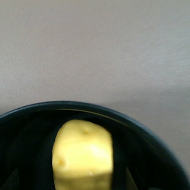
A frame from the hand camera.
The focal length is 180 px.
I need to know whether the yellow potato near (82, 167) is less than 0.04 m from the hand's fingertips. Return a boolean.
true
